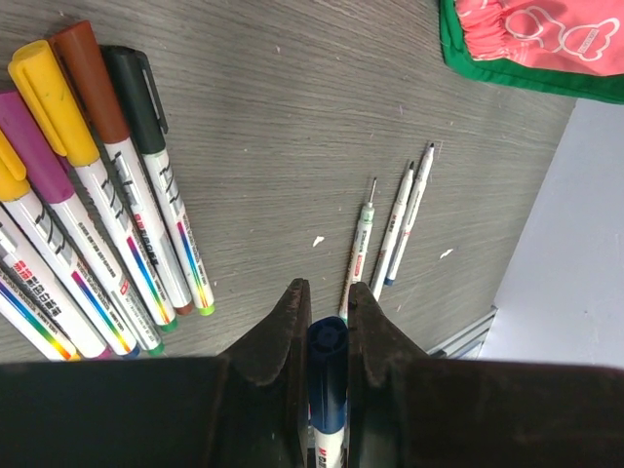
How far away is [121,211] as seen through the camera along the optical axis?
179 mm

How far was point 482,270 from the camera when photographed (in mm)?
599

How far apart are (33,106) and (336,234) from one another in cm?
20.5

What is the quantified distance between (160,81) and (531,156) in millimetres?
526

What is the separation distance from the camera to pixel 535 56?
30.0cm

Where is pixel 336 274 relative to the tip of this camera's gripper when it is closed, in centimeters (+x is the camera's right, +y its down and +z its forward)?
(1.5, 1.3, 18.3)

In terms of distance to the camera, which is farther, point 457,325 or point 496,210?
point 457,325

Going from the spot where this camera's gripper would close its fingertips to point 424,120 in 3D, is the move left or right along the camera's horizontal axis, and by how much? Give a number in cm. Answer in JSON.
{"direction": "right", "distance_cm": 8.5}

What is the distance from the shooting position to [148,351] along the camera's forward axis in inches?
8.71

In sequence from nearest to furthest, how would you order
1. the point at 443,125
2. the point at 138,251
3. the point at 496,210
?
the point at 138,251 → the point at 443,125 → the point at 496,210

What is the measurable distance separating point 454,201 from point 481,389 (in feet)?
1.410

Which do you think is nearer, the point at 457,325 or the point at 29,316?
the point at 29,316

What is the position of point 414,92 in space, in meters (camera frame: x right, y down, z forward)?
(0.076, -0.104, 0.307)

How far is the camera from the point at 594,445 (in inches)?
1.13

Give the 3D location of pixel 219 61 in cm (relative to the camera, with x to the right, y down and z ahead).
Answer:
(-4.1, -7.8, 19.2)

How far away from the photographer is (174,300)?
8.54 inches

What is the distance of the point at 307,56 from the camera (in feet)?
0.740

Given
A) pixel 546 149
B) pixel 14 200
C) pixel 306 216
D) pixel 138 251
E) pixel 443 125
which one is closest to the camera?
pixel 14 200

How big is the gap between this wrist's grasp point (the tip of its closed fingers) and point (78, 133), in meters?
0.104

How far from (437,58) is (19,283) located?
293 mm

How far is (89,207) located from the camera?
7.02 inches

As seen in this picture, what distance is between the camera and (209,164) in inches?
8.27

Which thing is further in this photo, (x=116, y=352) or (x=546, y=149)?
(x=546, y=149)

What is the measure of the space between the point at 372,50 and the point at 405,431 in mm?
264

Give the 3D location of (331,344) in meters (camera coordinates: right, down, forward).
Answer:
(0.005, 0.027, 0.103)

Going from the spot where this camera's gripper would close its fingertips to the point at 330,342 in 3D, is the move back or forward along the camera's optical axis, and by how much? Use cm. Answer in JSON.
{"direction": "back", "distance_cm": 4.5}

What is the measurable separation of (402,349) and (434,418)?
0.176 ft
